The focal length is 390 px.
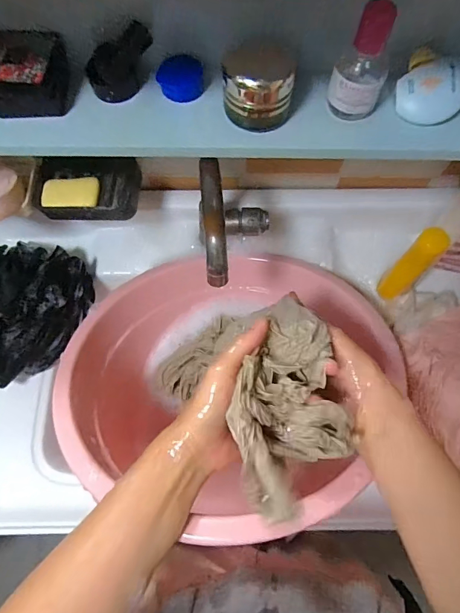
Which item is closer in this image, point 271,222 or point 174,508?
point 174,508

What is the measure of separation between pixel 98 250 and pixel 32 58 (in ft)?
1.05

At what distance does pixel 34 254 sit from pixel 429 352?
571 millimetres

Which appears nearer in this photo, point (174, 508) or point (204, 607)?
point (174, 508)

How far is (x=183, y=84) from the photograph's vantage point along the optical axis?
0.41 m

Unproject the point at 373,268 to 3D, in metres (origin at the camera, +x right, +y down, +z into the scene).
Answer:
(0.241, -0.063, 0.654)

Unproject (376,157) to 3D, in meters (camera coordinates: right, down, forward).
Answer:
(0.165, -0.168, 0.440)

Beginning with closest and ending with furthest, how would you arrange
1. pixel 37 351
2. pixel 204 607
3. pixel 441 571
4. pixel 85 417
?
pixel 441 571 < pixel 204 607 < pixel 85 417 < pixel 37 351

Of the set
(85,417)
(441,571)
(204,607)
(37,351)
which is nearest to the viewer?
(441,571)

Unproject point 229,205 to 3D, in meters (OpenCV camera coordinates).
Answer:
(-0.001, -0.158, 0.612)

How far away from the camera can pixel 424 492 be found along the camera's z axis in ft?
1.02

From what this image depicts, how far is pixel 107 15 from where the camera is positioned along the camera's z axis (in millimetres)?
369

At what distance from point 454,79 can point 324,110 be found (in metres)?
0.12

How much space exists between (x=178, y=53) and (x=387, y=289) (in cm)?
43.7

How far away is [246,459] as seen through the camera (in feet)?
1.01

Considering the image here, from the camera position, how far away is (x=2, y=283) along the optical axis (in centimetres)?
55.0

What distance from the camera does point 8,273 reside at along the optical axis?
1.826ft

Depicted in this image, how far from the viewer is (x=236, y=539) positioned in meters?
0.36

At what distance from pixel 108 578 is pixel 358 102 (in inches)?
18.18

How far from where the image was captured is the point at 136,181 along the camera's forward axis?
55.8 cm

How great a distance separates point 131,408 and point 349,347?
0.36 m

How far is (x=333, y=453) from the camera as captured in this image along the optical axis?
0.33m

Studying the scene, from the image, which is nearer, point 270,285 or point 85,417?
point 85,417
